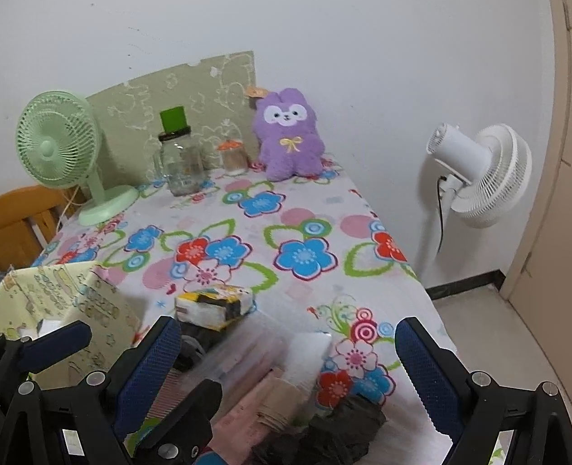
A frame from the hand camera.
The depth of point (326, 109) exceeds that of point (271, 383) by 43.2 cm.
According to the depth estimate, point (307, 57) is 56.3 cm from the camera.
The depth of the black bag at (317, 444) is 14.0 cm.
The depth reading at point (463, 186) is 60.0 cm.
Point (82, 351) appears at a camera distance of 17.6 cm.
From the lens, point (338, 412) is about 16.3 cm away.
